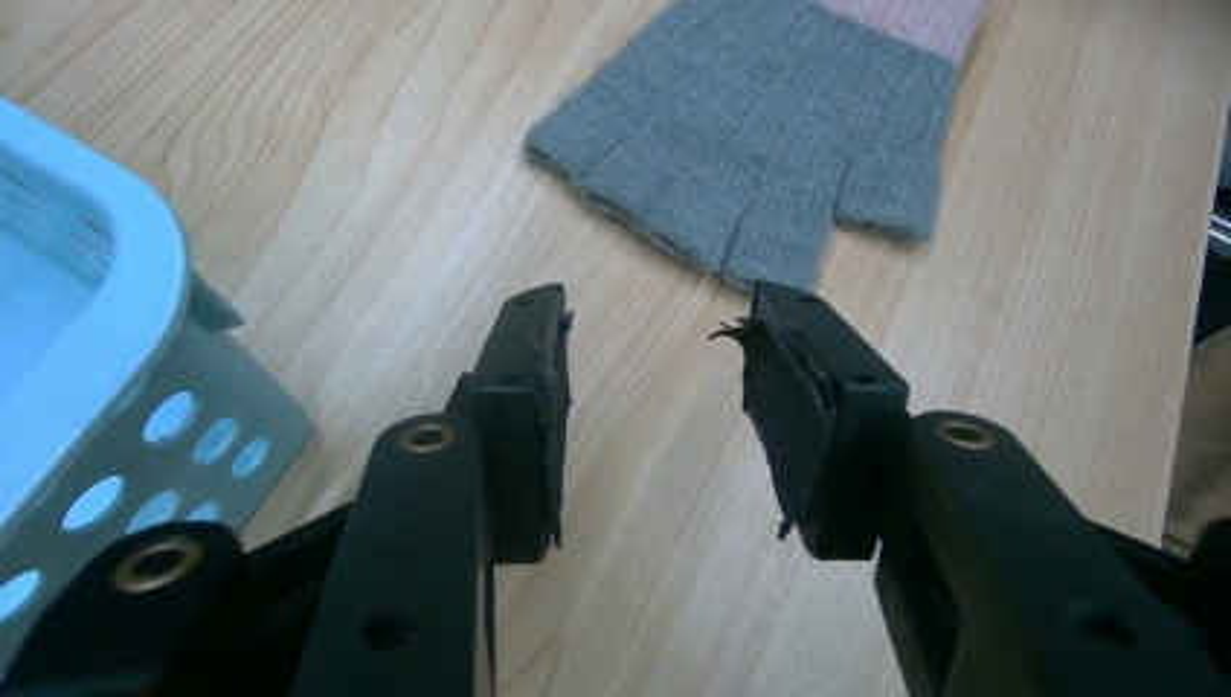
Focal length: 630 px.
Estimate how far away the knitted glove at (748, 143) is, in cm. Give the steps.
Actual span ≈ 12.9 cm
Endpoints: (526, 143), (942, 143)
Span in the image = 942 - 526 = 416 px
Distance = focal length * actual span / span in the image = 630 * 12.9 / 416 = 19.5 cm
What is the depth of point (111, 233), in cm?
7.9
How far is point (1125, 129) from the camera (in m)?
0.217
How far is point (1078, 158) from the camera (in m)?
0.209
